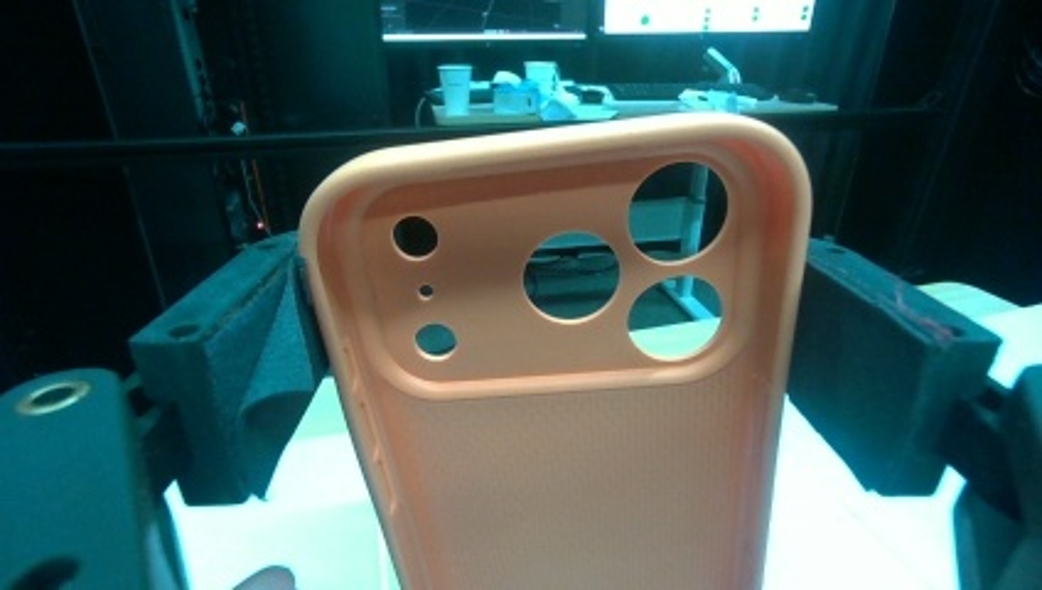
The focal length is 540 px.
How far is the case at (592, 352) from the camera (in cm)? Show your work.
Actual size ≈ 7.6 cm
Edge pixels: (330, 352), (790, 352)
Size in the image = 790 − 330 = 460 px
Depth = focal length × actual size ÷ size in the image = 540 × 7.6 ÷ 460 = 8.9 cm
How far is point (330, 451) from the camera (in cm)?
35.7
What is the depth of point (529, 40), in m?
1.445
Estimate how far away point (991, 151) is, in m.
1.251
